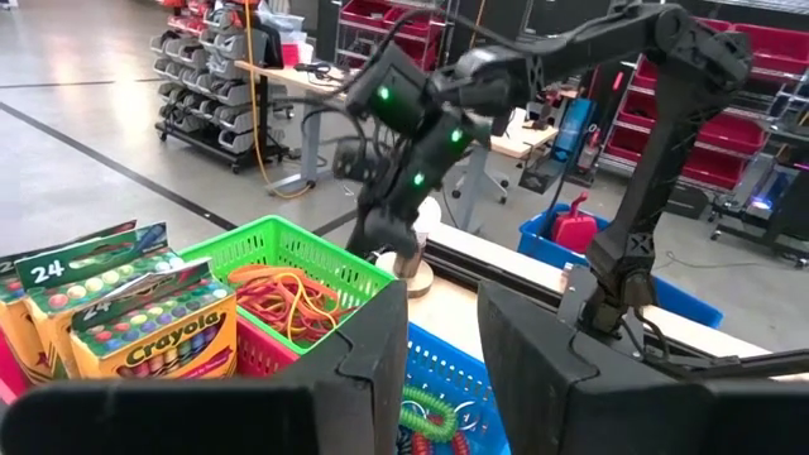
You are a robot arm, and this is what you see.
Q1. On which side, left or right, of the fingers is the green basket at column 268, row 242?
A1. left

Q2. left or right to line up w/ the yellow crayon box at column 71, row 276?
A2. left

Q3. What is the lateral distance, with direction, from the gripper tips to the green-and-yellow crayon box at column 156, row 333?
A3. 136 millimeters to the left

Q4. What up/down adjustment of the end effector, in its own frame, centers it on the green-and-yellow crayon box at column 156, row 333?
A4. 61 millimeters down

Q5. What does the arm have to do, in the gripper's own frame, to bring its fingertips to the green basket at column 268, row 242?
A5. 147 millimeters to the left, 91 millimeters down, 275 millimeters forward

